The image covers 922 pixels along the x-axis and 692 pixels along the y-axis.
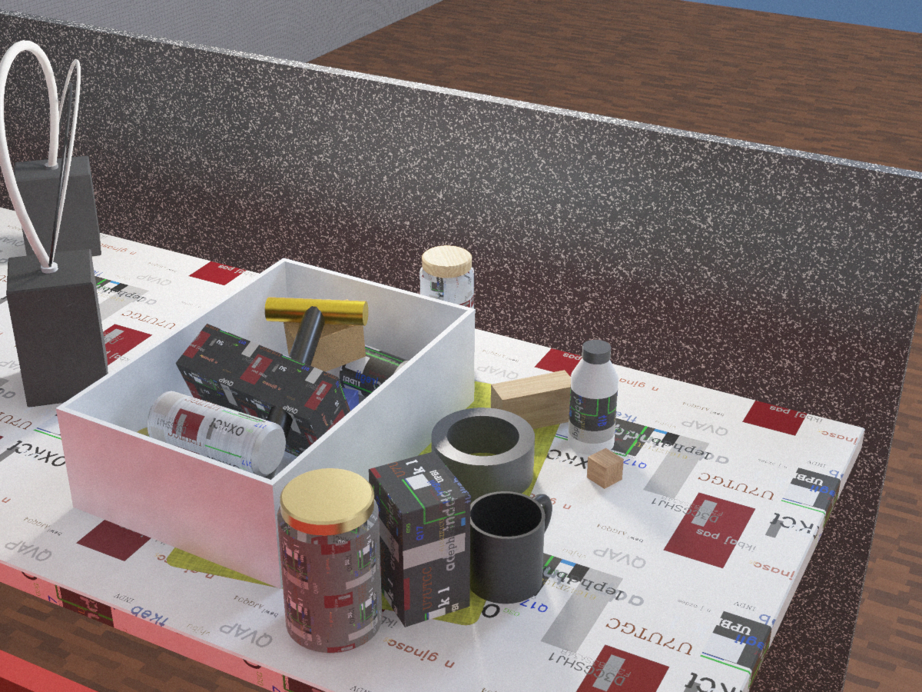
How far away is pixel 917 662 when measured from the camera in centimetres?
225.8

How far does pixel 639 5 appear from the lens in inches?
222.77

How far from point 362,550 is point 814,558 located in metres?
0.905

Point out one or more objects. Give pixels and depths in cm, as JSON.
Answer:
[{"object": "block", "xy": [605, 468], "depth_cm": 139.3}, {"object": "mug", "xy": [508, 557], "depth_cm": 122.0}]

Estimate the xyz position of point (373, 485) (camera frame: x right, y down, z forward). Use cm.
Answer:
(-7.9, 12.6, 121.0)

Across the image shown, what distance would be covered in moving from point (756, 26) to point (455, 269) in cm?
423.5

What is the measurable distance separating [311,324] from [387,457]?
0.169 m

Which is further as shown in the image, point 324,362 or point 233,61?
point 233,61

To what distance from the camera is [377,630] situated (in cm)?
120.6

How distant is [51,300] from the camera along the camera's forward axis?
1479 mm

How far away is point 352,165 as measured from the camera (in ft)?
6.246

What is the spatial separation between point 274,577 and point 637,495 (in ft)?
1.270

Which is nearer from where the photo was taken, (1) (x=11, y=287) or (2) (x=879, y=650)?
(1) (x=11, y=287)

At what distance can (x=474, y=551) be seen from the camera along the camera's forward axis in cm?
123.6

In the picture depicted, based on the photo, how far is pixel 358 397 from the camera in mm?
1527

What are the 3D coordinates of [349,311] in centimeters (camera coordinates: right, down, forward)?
(-12.1, -3.7, 145.1)

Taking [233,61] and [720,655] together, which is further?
[233,61]

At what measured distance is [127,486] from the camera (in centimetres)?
131.2
